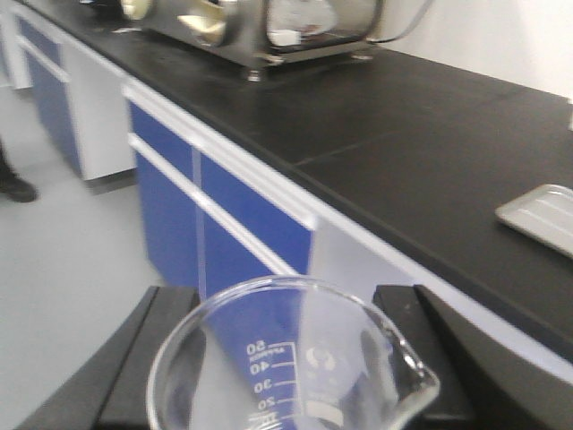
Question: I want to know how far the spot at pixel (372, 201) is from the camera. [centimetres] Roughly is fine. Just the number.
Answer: 59

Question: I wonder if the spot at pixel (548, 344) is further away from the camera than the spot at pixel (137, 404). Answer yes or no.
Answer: Yes.

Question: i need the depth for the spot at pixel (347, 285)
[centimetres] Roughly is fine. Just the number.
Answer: 78

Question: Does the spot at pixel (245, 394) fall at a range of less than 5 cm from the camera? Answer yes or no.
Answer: No.

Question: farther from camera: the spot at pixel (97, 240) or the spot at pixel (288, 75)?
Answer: spot at pixel (97, 240)

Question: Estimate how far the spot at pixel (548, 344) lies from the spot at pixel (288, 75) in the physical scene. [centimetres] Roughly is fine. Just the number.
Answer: 84

